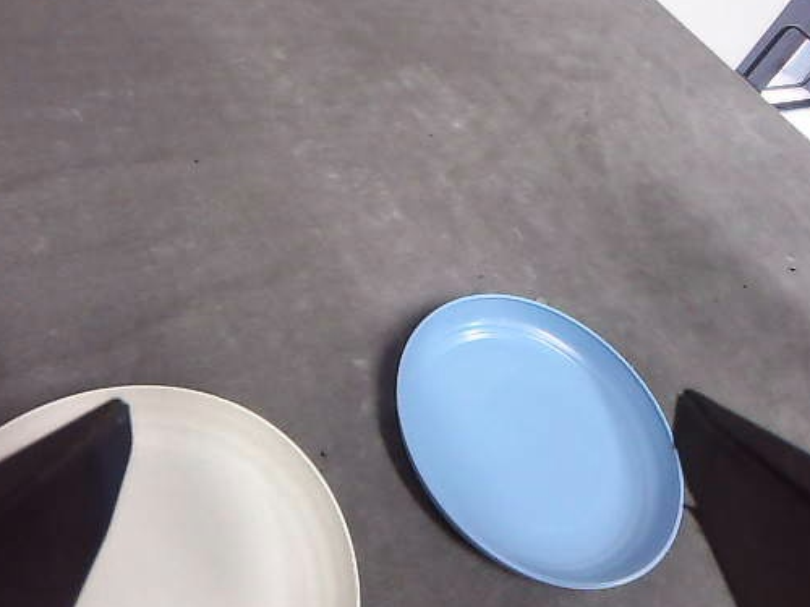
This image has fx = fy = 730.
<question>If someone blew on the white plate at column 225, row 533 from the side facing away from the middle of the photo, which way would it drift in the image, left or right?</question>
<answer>right</answer>
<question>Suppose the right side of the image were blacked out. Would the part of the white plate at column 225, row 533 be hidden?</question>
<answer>no</answer>
